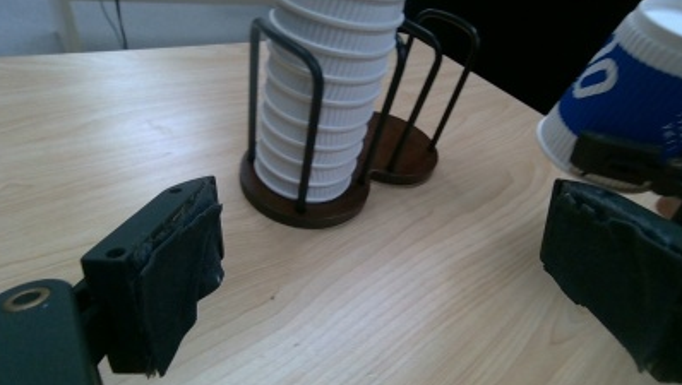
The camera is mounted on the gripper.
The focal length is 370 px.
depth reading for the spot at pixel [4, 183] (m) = 0.25
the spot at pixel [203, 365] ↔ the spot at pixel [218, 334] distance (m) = 0.02
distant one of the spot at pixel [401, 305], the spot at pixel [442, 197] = spot at pixel [442, 197]
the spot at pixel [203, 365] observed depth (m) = 0.19
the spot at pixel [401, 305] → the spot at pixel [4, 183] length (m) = 0.27
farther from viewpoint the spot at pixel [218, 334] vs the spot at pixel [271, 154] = spot at pixel [271, 154]
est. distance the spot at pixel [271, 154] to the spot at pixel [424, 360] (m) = 0.17
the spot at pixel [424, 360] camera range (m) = 0.22
